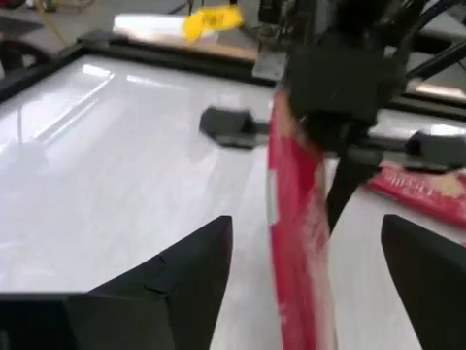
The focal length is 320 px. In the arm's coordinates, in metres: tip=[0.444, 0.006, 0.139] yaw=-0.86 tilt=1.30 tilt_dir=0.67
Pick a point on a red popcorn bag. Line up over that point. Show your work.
Red popcorn bag: at (287, 150)
Where the gripper would land: below the picture
Error right in the picture ≈ -0.006 m
Error up in the picture ≈ 0.048 m
Picture right, in the arm's axes = (cos(yaw), sin(yaw)) = (cos(-0.86), sin(-0.86)) = (0.652, -0.758)
Picture up, in the arm's axes = (-sin(yaw), cos(yaw)) = (0.758, 0.652)
Move = error right × picture right + error up × picture up = -0.006 × (0.652, -0.758) + 0.048 × (0.758, 0.652) = (0.032, 0.036) m
Target = tip + move = (0.444, 0.006) + (0.032, 0.036) = (0.476, 0.042) m
Distance to move = √(0.032² + 0.036²) = 0.048 m
Lined up before the move (within 0.02 m)? 0.048 ≥ 0.02, so no
